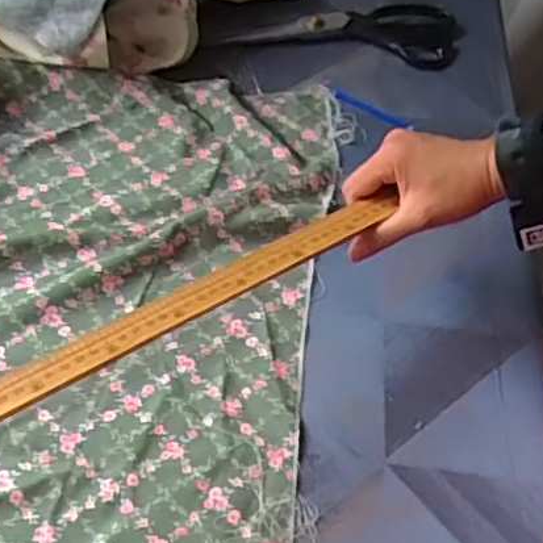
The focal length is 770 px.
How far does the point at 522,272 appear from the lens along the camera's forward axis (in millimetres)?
678

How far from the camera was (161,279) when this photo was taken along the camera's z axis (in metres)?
0.649

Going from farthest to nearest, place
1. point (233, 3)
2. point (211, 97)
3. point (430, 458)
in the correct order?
point (233, 3) → point (211, 97) → point (430, 458)

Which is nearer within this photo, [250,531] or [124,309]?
[250,531]

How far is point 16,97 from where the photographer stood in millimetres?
763

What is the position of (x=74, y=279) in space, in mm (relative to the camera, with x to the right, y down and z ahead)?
(-164, 7, 625)

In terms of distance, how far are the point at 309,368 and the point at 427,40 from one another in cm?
44.0

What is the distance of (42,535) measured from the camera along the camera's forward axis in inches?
20.04

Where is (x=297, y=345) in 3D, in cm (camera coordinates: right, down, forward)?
(2.0, 6.0, 61.8)

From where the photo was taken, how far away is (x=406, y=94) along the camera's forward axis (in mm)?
819

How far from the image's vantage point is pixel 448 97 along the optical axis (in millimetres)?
816

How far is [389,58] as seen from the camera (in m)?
0.839

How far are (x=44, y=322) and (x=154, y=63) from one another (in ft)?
1.042

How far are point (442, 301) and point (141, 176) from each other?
11.68 inches

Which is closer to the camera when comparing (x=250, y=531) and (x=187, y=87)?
(x=250, y=531)

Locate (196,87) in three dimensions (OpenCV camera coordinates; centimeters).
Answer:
(-7.7, -18.5, 78.3)

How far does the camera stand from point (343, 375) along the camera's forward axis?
1.986ft

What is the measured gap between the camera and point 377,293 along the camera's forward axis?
25.86 inches

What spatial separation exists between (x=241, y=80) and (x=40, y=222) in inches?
10.35

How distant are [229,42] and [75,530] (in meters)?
0.538

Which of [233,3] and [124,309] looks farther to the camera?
[233,3]

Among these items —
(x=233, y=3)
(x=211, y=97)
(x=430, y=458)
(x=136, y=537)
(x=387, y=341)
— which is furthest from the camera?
(x=233, y=3)

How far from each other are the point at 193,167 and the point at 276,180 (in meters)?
0.082
